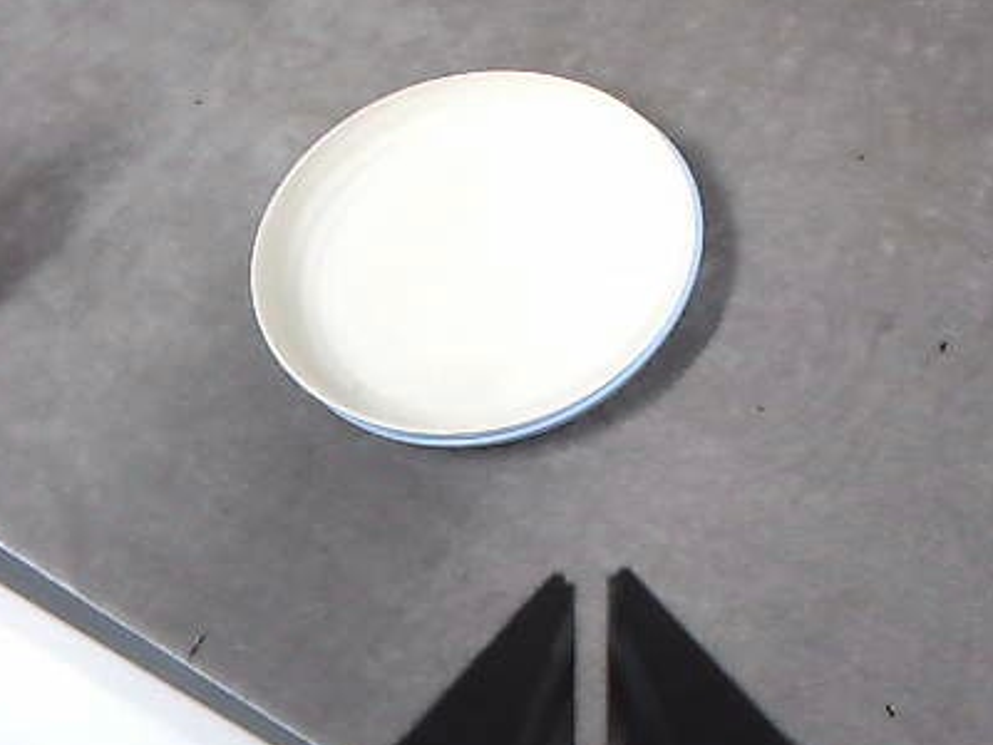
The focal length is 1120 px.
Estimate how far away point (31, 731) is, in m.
0.46
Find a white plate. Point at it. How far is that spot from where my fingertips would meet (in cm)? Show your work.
Where the fingertips would meet: at (595, 611), depth: about 12.3 cm
White plate: at (475, 257), depth: about 52.5 cm
Forward = object depth - fingertip depth = 52.5 - 12.3 = 40.2 cm
Right of the fingertips: about -5.3 cm
Down from the fingertips: about -7.0 cm
Total distance = sqrt(forward^2 + right^2 + down^2) = sqrt(40.2^2 + (-5.3)^2 + (-7.0)^2) = 41.1 cm
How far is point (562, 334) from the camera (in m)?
0.49
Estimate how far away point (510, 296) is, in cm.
50.8
